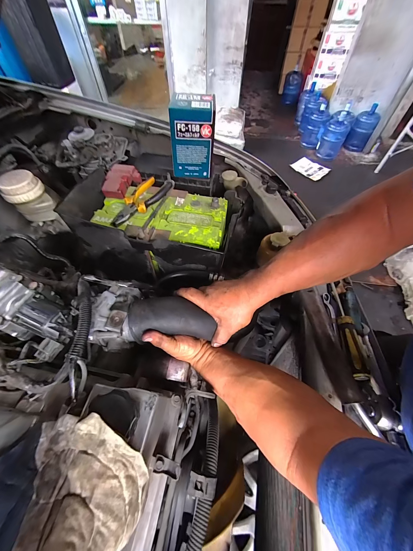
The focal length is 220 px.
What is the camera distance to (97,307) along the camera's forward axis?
365 mm

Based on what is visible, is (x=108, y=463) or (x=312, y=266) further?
(x=312, y=266)

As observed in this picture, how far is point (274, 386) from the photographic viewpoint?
11.70 inches

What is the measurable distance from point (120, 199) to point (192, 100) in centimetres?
27.4

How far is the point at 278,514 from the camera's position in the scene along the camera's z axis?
1.380 feet

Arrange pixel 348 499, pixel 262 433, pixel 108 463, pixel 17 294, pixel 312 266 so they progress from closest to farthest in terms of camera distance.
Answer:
pixel 348 499, pixel 108 463, pixel 262 433, pixel 312 266, pixel 17 294

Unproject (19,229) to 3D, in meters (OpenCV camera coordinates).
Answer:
(-0.469, -0.114, 0.545)

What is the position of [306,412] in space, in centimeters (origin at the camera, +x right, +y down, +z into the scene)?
(12.2, 16.6, 26.4)

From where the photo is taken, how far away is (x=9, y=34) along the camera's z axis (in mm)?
1074

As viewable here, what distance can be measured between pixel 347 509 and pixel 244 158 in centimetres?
70.3

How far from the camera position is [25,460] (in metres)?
0.248

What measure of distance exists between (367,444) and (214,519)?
26.9 centimetres

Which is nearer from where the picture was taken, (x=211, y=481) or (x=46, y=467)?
(x=46, y=467)

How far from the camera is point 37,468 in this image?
0.809 feet

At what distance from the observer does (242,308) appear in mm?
351

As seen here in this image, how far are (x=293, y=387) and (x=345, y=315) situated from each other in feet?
0.653

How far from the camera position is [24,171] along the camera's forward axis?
484 millimetres

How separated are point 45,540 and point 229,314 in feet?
0.994

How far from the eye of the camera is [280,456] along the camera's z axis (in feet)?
0.818

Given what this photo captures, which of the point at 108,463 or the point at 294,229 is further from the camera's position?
the point at 294,229

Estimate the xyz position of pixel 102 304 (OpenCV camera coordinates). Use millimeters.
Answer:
(-176, 49, 368)

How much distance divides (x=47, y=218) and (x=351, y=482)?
685 millimetres

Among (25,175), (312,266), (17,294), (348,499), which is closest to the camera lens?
(348,499)
